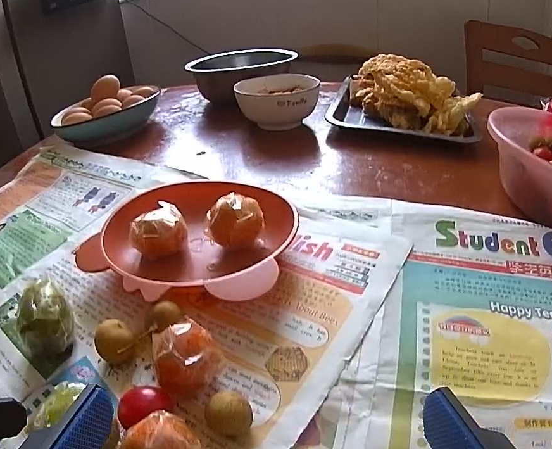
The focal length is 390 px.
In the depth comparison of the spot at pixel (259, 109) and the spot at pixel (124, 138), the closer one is the spot at pixel (259, 109).
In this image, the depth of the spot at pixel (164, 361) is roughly 0.183 metres.
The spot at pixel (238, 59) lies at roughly 0.686 metres from the camera.
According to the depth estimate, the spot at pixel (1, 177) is 0.519 metres from the camera.
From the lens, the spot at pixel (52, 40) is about 0.867 metres away.
